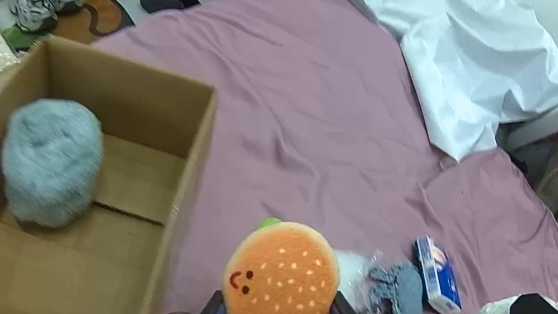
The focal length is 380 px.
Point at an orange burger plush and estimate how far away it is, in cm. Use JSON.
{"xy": [282, 292], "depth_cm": 12.8}
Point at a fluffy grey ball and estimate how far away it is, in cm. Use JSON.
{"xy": [51, 170], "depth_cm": 21.3}
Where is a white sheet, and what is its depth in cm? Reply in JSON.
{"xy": [452, 38], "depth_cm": 60.9}
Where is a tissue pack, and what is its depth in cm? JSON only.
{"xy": [437, 280], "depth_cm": 32.9}
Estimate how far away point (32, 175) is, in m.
0.207
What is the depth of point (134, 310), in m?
0.255
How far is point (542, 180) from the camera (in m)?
0.814
